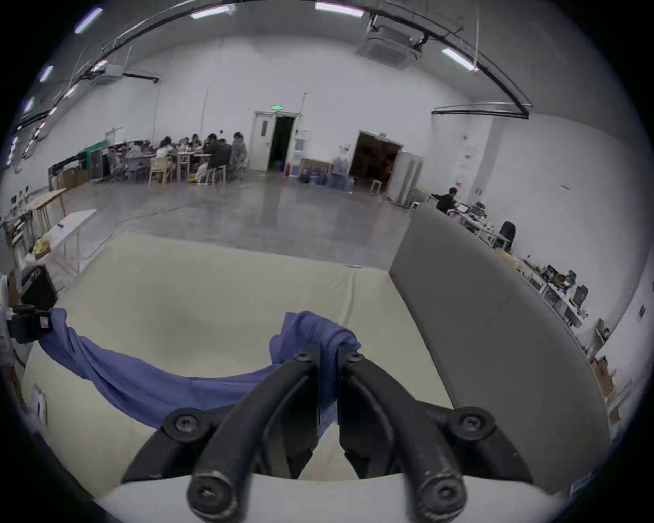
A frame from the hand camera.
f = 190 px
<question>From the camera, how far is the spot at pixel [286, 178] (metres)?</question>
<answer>5.558 metres</answer>
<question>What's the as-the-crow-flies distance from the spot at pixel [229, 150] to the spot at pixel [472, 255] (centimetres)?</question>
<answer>490.9 centimetres</answer>
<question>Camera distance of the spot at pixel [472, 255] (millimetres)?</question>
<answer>591 millimetres</answer>
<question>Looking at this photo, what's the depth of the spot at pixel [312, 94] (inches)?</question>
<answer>181.0 inches</answer>
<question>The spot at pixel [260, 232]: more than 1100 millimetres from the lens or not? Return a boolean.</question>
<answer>true</answer>
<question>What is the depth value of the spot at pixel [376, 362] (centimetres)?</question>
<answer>65.8 centimetres</answer>
